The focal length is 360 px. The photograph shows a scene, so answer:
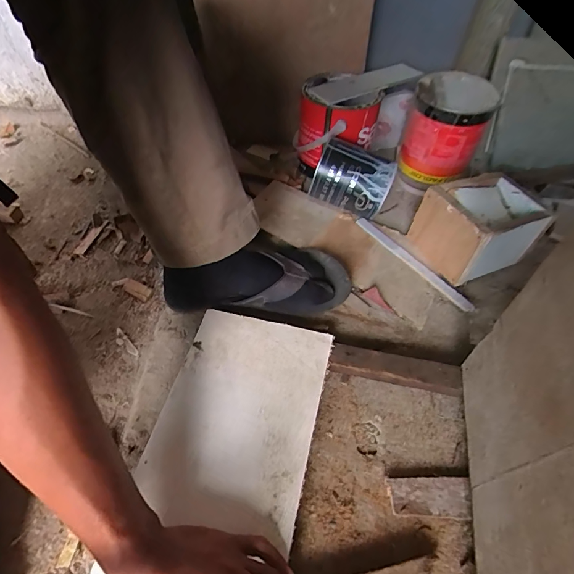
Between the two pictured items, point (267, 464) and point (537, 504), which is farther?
point (267, 464)

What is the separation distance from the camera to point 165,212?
397 millimetres

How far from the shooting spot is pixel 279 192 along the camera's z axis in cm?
67.6

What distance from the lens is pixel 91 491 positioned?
10.23 inches

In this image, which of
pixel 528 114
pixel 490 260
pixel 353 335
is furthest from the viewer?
pixel 528 114

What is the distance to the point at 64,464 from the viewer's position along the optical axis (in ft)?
0.804

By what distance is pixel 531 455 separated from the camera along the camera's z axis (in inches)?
11.00

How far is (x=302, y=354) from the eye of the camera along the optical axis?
0.460m

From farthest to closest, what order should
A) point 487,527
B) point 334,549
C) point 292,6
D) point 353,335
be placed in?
point 292,6 → point 353,335 → point 334,549 → point 487,527

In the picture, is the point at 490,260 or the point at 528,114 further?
the point at 528,114

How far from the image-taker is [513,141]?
76.1cm

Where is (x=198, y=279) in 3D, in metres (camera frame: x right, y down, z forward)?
(-0.121, -0.011, 0.495)

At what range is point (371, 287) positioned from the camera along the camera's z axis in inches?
21.49

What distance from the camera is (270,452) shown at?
1.272 feet

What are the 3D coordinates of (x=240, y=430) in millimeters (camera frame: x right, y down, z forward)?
(-51, 158, 399)

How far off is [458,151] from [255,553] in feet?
2.427

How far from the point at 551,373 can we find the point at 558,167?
668 mm

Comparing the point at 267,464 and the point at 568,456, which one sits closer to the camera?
the point at 568,456

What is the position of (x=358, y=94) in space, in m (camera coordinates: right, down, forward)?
(0.129, -0.344, 0.647)

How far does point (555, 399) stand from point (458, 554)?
0.709 ft

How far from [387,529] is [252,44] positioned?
0.818 meters

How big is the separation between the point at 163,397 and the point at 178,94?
342mm

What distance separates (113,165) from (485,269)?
0.567 m
